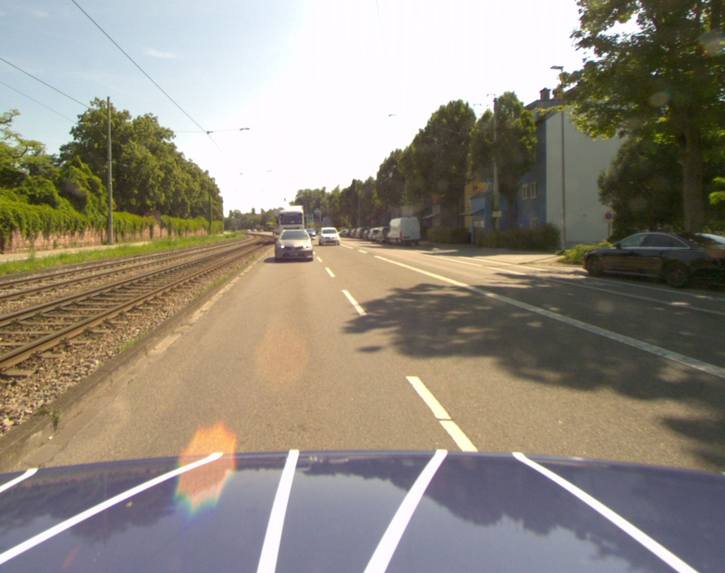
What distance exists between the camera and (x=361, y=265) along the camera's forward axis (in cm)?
1827

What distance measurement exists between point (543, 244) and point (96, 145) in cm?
4896

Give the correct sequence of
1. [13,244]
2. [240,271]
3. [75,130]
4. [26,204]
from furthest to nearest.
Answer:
[75,130], [26,204], [13,244], [240,271]

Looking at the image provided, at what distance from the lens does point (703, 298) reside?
1197 centimetres

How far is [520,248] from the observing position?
32.7 m

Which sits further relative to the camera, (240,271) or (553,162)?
(553,162)

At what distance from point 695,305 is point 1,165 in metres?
45.9

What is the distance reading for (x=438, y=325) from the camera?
7.47 m

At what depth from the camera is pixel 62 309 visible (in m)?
8.04

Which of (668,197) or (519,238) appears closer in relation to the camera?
(668,197)

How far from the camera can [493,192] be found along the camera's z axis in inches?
1445

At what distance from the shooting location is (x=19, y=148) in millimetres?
35165

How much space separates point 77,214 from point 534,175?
3283 centimetres

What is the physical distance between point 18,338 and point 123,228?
32.4 meters

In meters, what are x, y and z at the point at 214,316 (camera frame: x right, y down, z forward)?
(-2.89, 0.58, 8.15)

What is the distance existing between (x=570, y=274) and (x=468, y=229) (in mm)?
23984

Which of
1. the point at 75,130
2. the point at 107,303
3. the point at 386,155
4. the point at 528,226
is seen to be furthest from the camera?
the point at 386,155

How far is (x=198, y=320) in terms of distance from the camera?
309 inches

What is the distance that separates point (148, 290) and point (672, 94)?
15422mm

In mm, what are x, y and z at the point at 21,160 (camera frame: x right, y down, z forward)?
(-34961, -12648, 38591)

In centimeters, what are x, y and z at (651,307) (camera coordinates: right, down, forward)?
(566, 34, 995)

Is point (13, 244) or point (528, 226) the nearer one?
point (13, 244)

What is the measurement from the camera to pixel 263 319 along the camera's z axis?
7.85 meters
